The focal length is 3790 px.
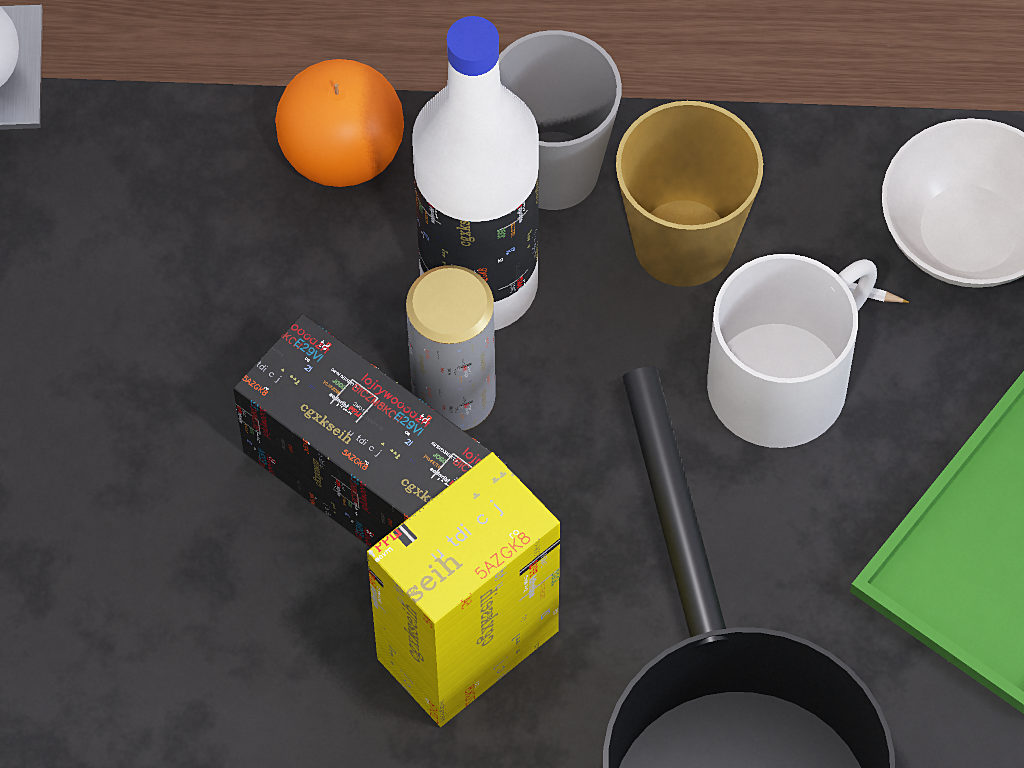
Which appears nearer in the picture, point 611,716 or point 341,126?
point 611,716

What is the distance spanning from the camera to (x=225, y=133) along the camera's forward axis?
8.176ft

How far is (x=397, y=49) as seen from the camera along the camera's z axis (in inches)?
137.43

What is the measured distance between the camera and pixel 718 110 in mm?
2378

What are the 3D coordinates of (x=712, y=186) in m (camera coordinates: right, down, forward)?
(0.129, -0.127, 2.442)

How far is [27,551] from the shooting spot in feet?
7.751

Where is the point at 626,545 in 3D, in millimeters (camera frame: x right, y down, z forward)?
(71, 101, 2362)

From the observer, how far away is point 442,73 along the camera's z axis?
3.479 m

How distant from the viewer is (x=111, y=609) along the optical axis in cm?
234.5

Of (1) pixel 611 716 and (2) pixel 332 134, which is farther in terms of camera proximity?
(2) pixel 332 134

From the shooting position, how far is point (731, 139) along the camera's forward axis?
239.2 cm

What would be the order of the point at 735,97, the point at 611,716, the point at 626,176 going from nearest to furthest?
1. the point at 611,716
2. the point at 626,176
3. the point at 735,97

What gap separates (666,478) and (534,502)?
0.105 m

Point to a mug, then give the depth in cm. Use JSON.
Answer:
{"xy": [784, 347], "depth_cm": 241.7}

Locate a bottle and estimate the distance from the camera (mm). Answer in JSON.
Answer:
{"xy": [479, 174], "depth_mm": 2251}

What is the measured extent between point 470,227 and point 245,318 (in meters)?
0.204

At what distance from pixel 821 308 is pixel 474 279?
0.236 metres

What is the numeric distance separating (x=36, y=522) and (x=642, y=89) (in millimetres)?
1230

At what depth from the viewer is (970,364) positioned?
2416mm
